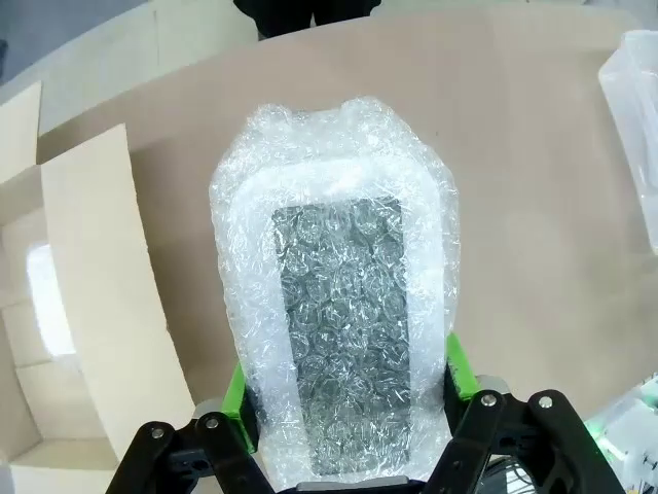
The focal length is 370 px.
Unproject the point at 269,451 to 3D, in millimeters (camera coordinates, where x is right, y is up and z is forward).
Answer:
(-22, -74, 122)

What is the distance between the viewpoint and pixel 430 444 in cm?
12.4

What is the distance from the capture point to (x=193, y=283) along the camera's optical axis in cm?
41.3

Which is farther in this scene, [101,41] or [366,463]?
[101,41]

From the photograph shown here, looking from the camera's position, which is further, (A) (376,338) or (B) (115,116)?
(B) (115,116)

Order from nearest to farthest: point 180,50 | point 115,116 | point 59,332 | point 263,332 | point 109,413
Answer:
point 263,332
point 109,413
point 59,332
point 115,116
point 180,50

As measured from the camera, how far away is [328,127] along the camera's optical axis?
0.112 m

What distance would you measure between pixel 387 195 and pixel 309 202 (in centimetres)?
2.2

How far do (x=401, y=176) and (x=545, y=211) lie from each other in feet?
1.292

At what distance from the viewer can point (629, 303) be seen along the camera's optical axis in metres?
0.403

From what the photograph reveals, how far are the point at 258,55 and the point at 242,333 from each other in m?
0.409

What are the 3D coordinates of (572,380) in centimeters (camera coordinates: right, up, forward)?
(32.7, -17.5, 40.4)

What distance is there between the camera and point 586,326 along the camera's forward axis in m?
0.404

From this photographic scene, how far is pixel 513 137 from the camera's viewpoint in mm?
408

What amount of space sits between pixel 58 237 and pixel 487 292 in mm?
477

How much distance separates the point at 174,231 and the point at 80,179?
132 millimetres

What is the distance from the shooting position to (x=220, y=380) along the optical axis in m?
0.412

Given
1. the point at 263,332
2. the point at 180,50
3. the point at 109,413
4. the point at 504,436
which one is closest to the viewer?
the point at 504,436

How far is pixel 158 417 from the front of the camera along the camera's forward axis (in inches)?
12.03

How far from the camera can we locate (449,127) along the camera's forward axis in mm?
410

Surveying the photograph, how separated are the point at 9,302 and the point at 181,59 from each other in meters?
1.184

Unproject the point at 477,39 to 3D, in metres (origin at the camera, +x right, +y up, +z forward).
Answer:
(0.197, 0.279, 0.411)

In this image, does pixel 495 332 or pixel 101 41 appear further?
pixel 101 41
